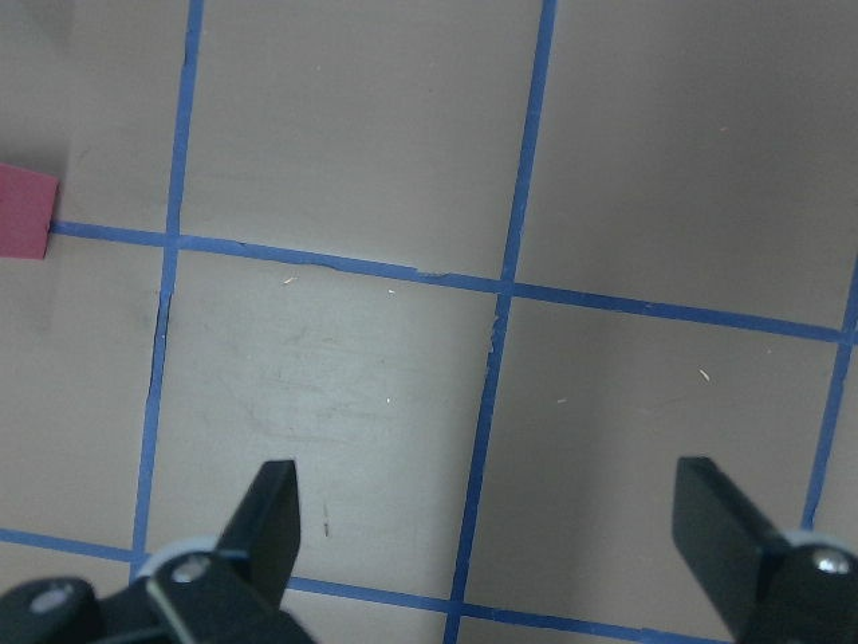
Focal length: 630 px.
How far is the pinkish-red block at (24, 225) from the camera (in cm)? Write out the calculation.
Real size ≈ 5.8 cm
Edges: (22, 256), (29, 171)
Size in the image = √((29 − 22)² + (256 − 171)²) = 85 px
Distance = focal length × real size / size in the image = 630 × 5.8 / 85 = 43.0 cm
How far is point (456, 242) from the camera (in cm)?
43.8
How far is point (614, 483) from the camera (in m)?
0.449
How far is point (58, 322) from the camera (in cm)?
45.2
